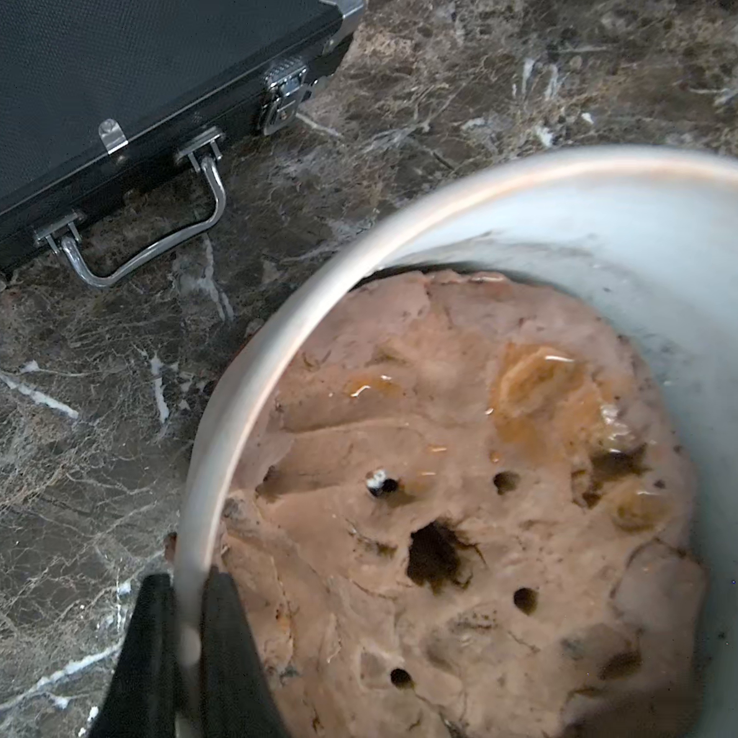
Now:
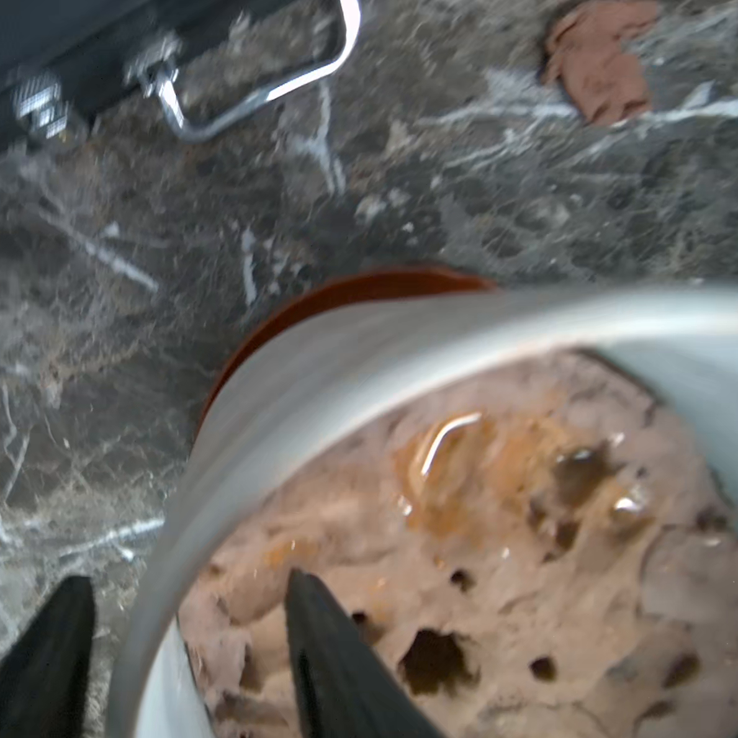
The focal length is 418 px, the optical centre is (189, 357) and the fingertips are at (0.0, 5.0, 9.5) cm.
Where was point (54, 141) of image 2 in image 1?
out of view
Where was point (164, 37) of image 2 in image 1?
[65, 211]
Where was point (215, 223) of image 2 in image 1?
[125, 352]
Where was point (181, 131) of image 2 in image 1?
[90, 278]
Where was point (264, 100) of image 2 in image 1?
[158, 250]
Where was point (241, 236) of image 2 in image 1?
[150, 362]
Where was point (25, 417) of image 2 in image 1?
out of view
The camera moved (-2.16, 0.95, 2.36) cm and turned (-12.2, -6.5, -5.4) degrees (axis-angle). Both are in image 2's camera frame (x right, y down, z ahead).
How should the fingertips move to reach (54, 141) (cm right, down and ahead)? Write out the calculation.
In image 1: out of view, so can't triangulate
Depth ≈ 22.2 cm
Right of the camera ≈ -7.1 cm
Down from the camera ≈ -10.7 cm
Offset = (right, down, depth) − fingertips = (-7.1, -10.7, 22.2) − (0.0, 5.0, 9.5) = (-7.1, -15.7, 12.7) cm
Would closing now pinch that exact spot? no
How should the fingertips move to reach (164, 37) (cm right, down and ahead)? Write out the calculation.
In image 1: (65, 211)
Lens distortion: small, but non-square pixels can throw off triangulation
Depth ≈ 19.6 cm
Right of the camera ≈ -1.2 cm
Down from the camera ≈ -14.0 cm
Offset = (right, down, depth) − fingertips = (-1.2, -14.0, 19.6) − (0.0, 5.0, 9.5) = (-1.2, -19.0, 10.1) cm
Would closing now pinch that exact spot? no
